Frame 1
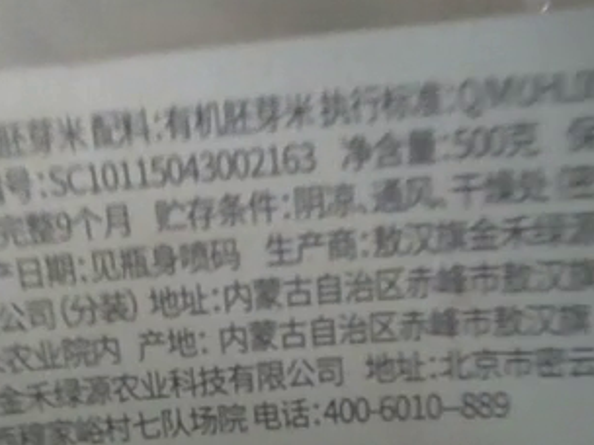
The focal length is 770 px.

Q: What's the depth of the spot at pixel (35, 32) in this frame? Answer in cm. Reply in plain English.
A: Around 9.5 centimetres.
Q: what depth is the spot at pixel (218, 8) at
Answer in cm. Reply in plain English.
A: It's 9.6 centimetres away.
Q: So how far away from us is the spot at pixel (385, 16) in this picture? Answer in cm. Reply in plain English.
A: 9.8 centimetres from the camera.
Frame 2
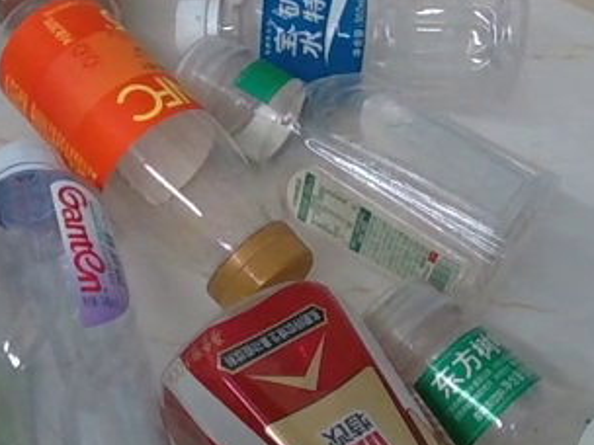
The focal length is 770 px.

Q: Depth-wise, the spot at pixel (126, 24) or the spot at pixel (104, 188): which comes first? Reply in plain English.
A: The spot at pixel (104, 188) is nearer.
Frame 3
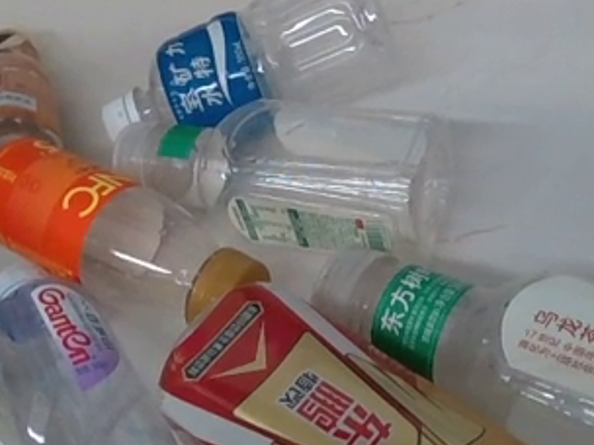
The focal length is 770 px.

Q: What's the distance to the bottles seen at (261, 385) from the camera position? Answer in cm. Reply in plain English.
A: 25.2 centimetres from the camera.
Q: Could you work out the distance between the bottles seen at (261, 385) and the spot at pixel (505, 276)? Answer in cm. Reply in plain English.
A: I get 13.7 centimetres.
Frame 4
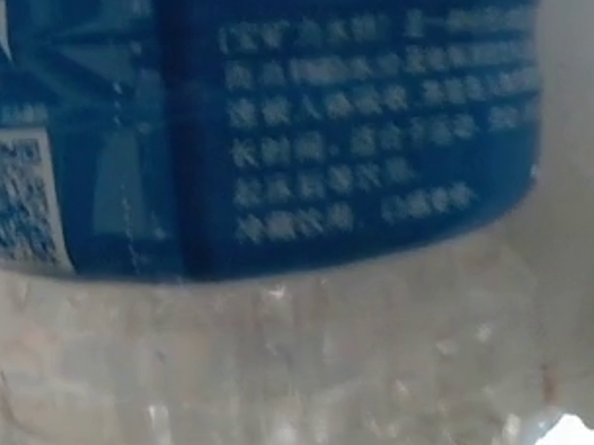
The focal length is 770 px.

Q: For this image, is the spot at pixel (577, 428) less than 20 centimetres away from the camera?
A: Yep.
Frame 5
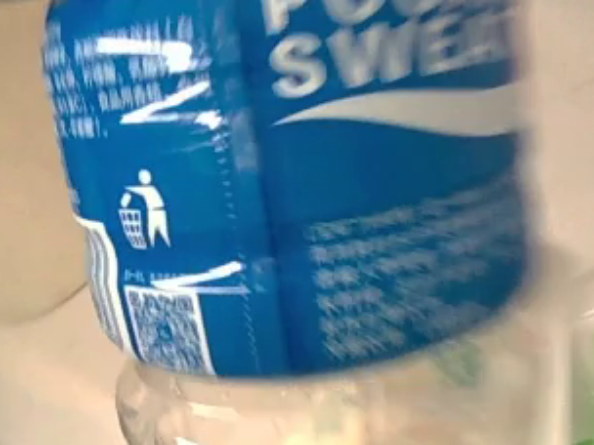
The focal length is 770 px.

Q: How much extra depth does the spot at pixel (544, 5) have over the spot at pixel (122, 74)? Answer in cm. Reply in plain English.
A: Just about 33.3 centimetres.
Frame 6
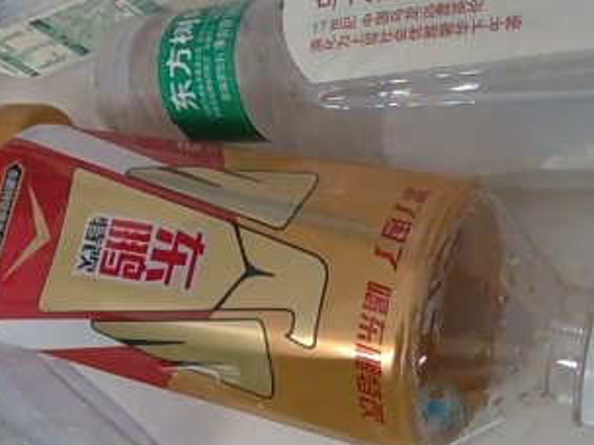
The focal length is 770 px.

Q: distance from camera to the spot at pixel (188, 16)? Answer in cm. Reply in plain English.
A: 21.9 centimetres or so.
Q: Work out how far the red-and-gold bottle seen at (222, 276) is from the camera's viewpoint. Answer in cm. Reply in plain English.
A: Close to 17.1 centimetres.
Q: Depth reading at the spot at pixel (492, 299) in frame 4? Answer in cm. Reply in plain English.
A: 11.5 centimetres, roughly.
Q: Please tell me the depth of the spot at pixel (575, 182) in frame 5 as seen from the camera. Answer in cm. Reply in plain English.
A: It's about 35.0 centimetres away.
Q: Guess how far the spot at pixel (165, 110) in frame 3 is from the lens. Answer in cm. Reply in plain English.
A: Roughly 40.0 centimetres from the viewpoint.
